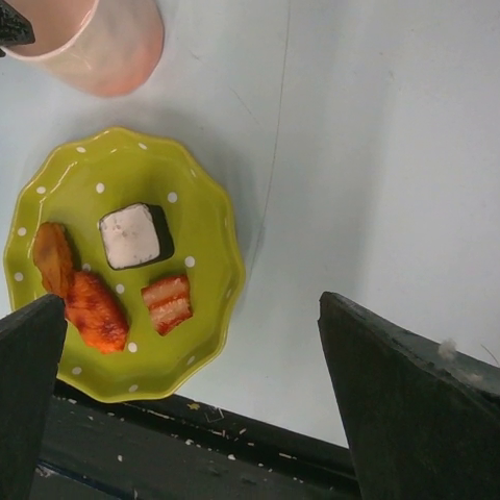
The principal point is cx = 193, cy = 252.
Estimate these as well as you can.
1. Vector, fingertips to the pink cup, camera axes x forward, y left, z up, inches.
4.6, 2.3, 5.5
